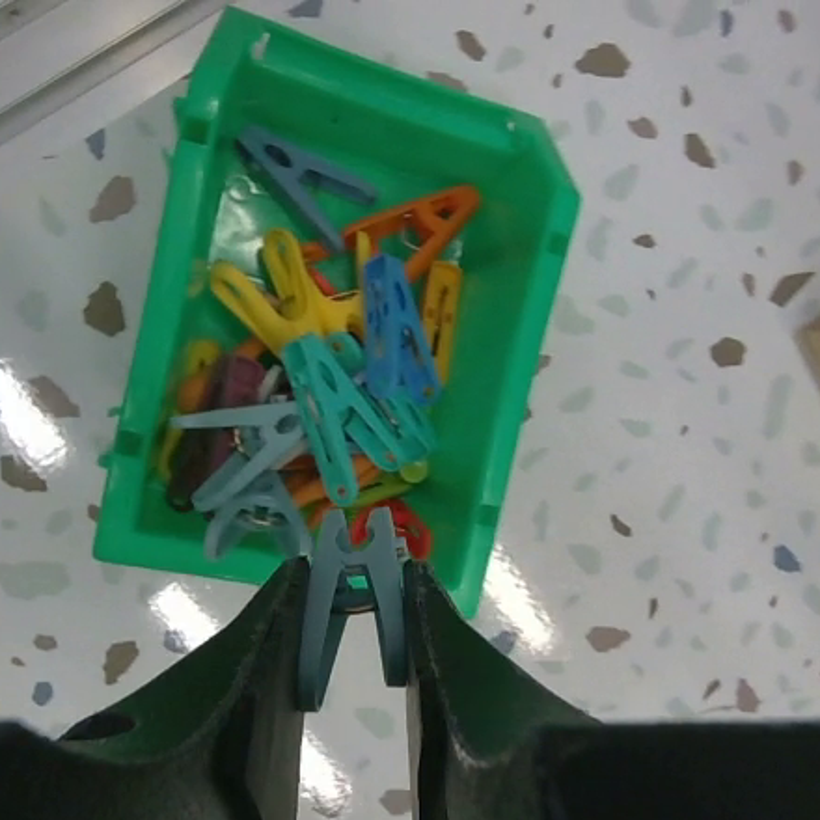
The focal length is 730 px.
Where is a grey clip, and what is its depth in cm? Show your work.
Location: (263, 507)
Edges: (213, 517), (299, 513)
Apparent size = sqrt((299 - 213)^2 + (517 - 513)^2) = 86 px
Actual size: about 2.6 cm
Distance from the camera = focal length * actual size / apparent size = 730 * 2.6 / 86 = 22.1 cm
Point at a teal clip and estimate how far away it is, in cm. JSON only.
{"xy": [345, 569], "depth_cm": 14.1}
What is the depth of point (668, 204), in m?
0.323
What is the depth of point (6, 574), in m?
0.275
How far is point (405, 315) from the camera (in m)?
0.258
